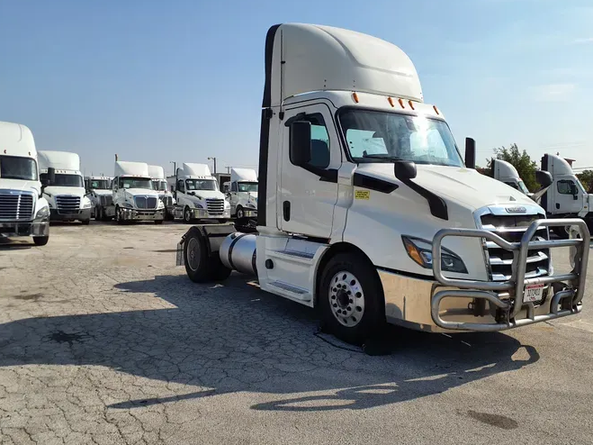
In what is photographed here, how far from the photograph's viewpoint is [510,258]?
4.39m

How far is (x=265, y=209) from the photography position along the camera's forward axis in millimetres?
6476

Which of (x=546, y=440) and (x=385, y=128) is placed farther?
(x=385, y=128)

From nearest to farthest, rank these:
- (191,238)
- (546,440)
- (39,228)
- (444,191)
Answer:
1. (546,440)
2. (444,191)
3. (191,238)
4. (39,228)

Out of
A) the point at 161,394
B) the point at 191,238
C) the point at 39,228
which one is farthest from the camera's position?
the point at 39,228

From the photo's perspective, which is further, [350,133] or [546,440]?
[350,133]

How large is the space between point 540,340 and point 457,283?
2.10 meters

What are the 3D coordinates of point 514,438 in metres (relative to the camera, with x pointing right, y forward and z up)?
(1.47, 3.25, -1.46)

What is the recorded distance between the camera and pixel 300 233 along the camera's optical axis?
5.86 meters

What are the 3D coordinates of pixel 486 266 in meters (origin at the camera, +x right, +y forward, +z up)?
(1.68, 4.24, -0.39)

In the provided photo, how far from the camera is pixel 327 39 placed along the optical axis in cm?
607

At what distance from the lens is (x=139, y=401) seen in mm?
3718

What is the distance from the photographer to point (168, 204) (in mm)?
28985

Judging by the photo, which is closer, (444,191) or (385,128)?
(444,191)

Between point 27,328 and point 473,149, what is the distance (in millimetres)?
6220

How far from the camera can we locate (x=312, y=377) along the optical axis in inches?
167

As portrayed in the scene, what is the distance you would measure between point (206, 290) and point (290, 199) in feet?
9.57

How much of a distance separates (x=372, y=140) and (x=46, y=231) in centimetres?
1132

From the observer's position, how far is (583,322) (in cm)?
636

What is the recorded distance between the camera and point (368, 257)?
482 centimetres

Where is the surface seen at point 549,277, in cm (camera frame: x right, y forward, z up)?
(239, 454, -52)

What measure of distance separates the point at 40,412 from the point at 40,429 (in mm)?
279

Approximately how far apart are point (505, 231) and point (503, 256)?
229 millimetres
